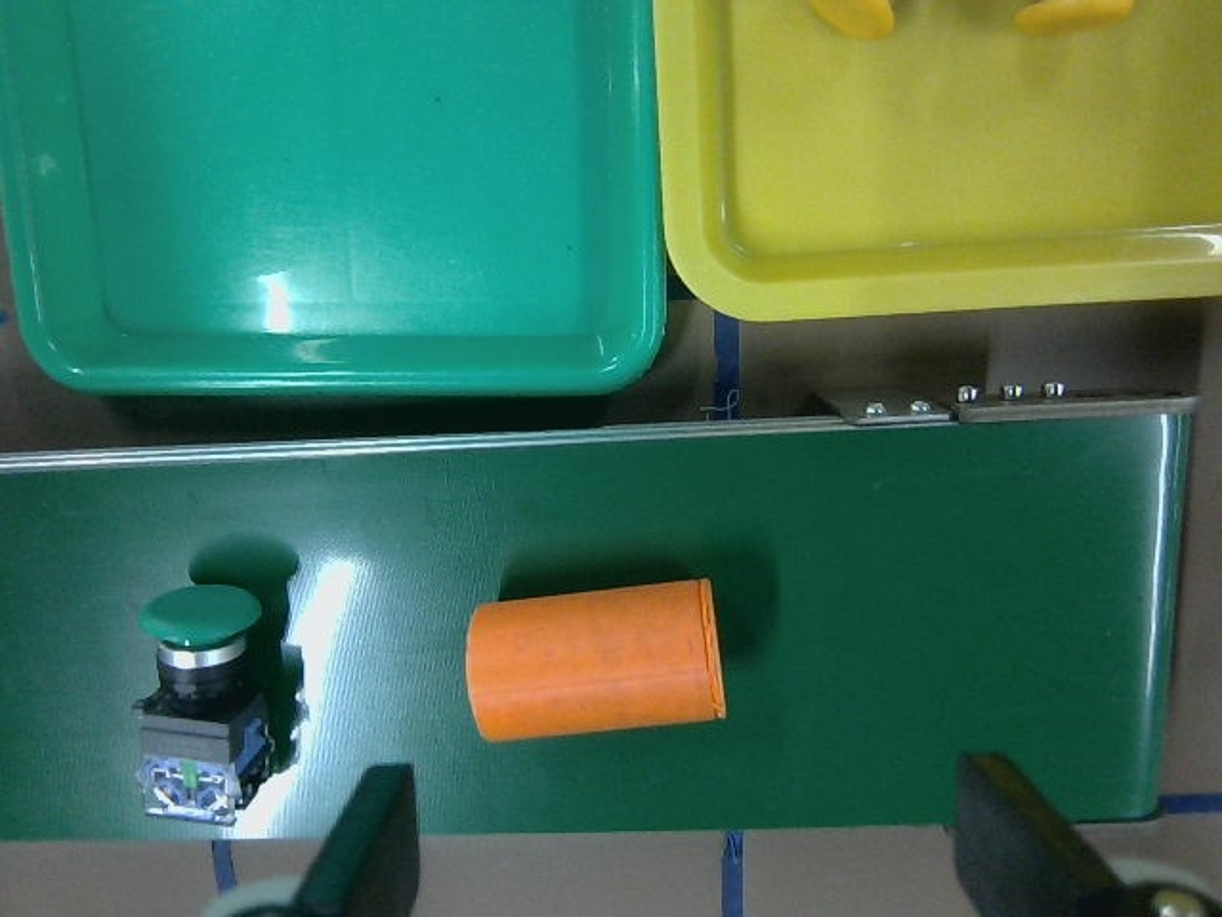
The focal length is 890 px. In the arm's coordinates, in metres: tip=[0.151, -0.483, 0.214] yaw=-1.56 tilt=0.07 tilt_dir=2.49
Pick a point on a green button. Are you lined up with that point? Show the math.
Green button: at (197, 616)
Spot straight below the gripper: (671, 559)
Offset right in the image ≈ -0.163 m
Offset up in the image ≈ -0.015 m
Image right, in the arm's axes = (cos(yaw), sin(yaw)) = (cos(-1.56), sin(-1.56)) = (0.011, -1.000)
Image up, in the arm's axes = (-sin(yaw), cos(yaw)) = (1.000, 0.011)
Move = offset right × image right + offset up × image up = -0.163 × (0.011, -1.000) + (-0.015) × (1.000, 0.011) = (-0.017, 0.163) m
New position = tip + move = (0.151, -0.483) + (-0.017, 0.163) = (0.134, -0.320) m
Length of the move = √((-0.017)² + 0.163²) = 0.164 m
Lined up (within 0.02 m)? 0.164 ≥ 0.02, so no
